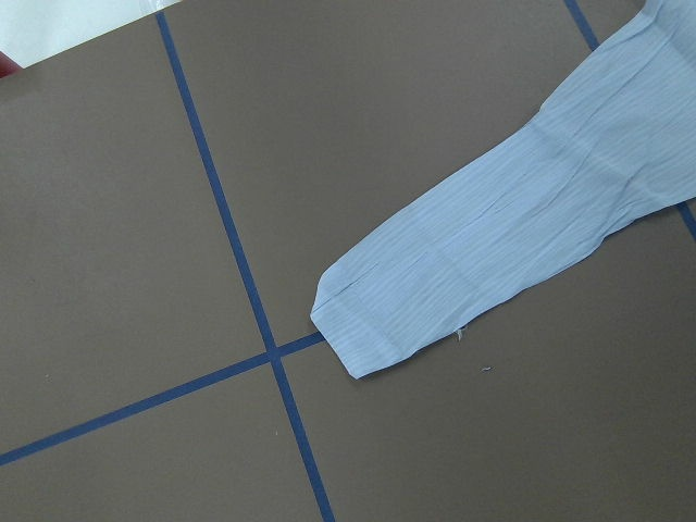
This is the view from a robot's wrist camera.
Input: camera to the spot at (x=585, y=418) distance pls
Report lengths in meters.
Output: 0.438 meters
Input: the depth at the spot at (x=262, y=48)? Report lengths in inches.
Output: 21.2 inches
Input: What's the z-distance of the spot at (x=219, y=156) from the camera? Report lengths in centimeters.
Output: 52.0 centimeters
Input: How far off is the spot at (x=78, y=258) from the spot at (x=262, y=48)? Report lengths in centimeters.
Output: 29.0 centimeters
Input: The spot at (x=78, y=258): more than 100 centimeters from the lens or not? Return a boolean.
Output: false
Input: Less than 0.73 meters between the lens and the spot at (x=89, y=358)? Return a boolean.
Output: true
